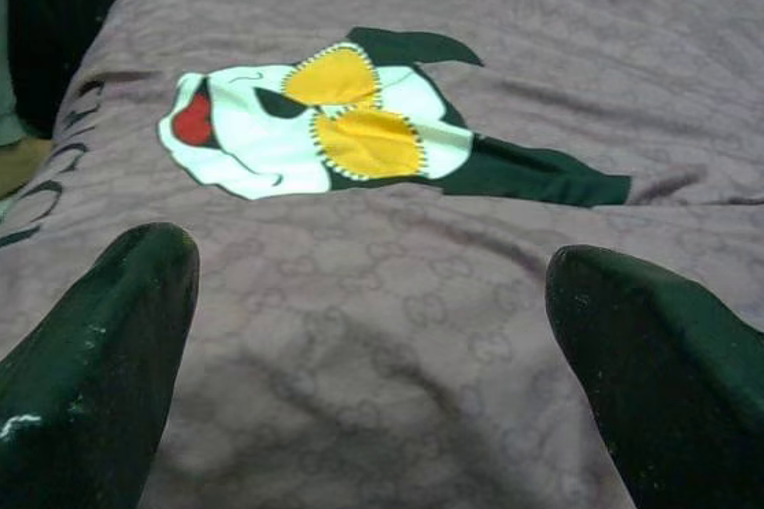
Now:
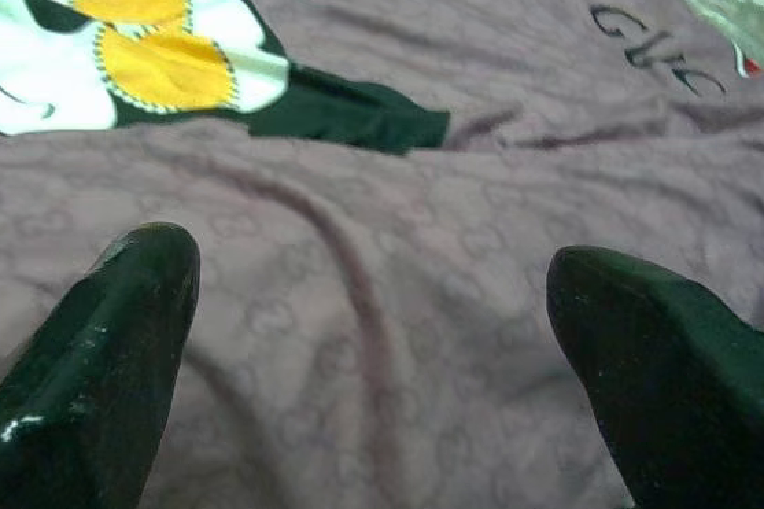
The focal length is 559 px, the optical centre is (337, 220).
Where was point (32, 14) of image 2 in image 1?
[261, 104]
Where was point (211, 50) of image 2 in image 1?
[402, 123]
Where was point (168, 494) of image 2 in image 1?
[395, 504]
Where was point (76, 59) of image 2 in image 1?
[296, 137]
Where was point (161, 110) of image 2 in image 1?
[365, 178]
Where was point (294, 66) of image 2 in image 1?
[476, 136]
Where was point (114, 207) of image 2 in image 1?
[350, 254]
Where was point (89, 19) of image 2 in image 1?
[303, 103]
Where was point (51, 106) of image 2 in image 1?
[280, 176]
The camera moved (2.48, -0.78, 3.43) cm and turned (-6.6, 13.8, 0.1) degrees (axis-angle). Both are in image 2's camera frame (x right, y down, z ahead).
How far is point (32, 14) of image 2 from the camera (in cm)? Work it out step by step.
In image 1: (261, 104)
Lens distortion: small
Corrected for the turn = (261, 104) rotated by (6.6, -13.8, -0.1) degrees = (111, 25)
Shift in x = 111 − 32 = 79 px
Pixels from centre = 111 − 337 = -226 px
Depth = (focal length × move right − pixels from centre × move ahead) / shift = (559 × 2.48 − (-226) × 3.43) / 79 = (1386.32 − (-775.18)) / 79 = 2161.5 / 79 = 27.4 cm
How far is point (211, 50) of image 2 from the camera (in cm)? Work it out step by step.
In image 1: (402, 123)
Lens distortion: small
Corrected for the turn = (402, 123) rotated by (6.6, -13.8, -0.1) degrees = (266, 55)
Shift in x = 266 − 211 = 55 px
Pixels from centre = 266 − 337 = -71 px
Depth = (focal length × move right − pixels from centre × move ahead) / shift = (559 × 2.48 − (-71) × 3.43) / 55 = (1386.32 − (-243.53)) / 55 = 1629.85 / 55 = 29.6 cm
